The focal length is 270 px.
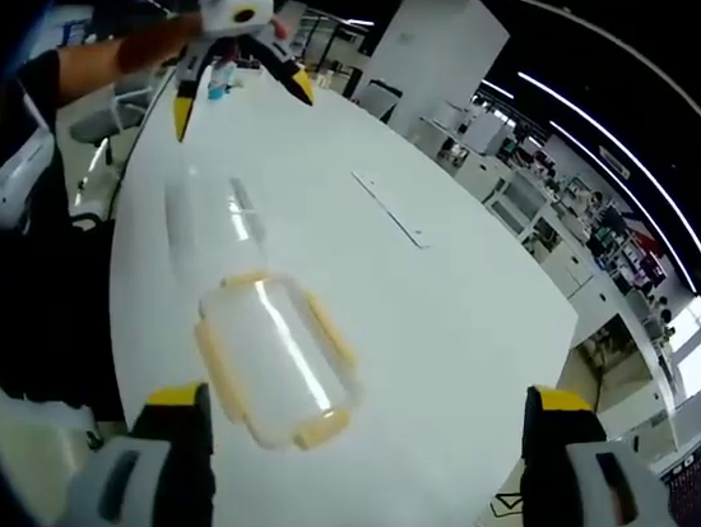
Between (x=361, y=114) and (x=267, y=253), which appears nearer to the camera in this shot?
(x=267, y=253)

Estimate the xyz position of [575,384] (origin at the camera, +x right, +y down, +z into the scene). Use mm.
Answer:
(2168, 1162, 1710)

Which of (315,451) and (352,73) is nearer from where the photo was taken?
(315,451)

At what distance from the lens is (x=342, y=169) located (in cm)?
70.5

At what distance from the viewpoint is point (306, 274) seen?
0.395 m

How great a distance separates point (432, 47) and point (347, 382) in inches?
134.02

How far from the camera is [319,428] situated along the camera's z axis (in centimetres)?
24.7

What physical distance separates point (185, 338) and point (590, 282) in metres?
2.452

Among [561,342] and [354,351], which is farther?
[561,342]

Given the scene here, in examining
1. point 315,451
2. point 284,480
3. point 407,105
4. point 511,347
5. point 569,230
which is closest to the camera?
point 284,480

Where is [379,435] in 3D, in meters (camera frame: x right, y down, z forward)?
(0.031, 0.197, 0.262)

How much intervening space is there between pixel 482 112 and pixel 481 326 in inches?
100.99

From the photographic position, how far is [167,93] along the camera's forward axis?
74.9 cm

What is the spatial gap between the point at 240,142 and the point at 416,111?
2788 mm

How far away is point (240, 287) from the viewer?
0.334m

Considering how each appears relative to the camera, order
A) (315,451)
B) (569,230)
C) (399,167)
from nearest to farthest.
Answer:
1. (315,451)
2. (399,167)
3. (569,230)

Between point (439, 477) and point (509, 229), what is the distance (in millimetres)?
2322

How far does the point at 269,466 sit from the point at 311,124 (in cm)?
101.6

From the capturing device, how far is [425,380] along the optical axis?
1.109 ft

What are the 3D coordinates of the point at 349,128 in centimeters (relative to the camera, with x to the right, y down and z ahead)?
(-0.8, -57.8, 104.6)

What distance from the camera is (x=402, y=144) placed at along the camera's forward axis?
116.4 cm

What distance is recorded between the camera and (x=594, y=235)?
357.5 cm

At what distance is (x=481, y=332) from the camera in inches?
17.80
